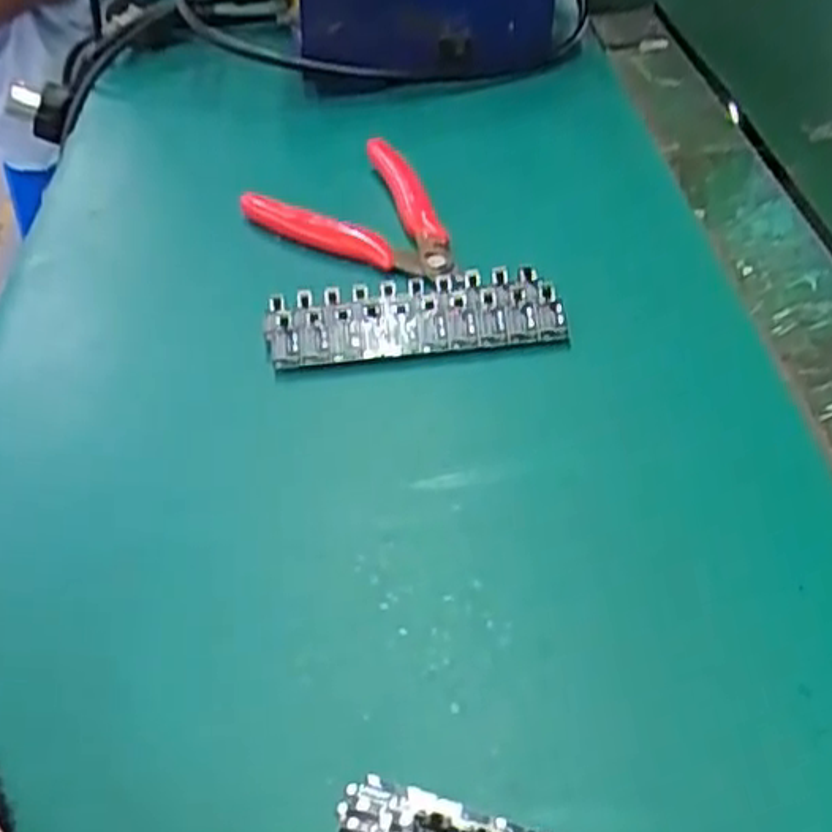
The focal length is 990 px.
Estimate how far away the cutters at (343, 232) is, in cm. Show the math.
Edges: (240, 208), (433, 208)
Actual span ≈ 8.5 cm
Span in pixels = 433 - 240 = 193 px
Depth = focal length * actual span / span in pixels = 990 * 8.5 / 193 = 43.6 cm
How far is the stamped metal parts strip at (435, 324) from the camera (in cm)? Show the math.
Edges: (263, 334), (563, 303)
Actual span ≈ 11.5 cm
Span in pixels = sqrt((563 - 263)^2 + (334 - 303)^2) = 302 px
Depth = focal length * actual span / span in pixels = 990 * 11.5 / 302 = 37.7 cm
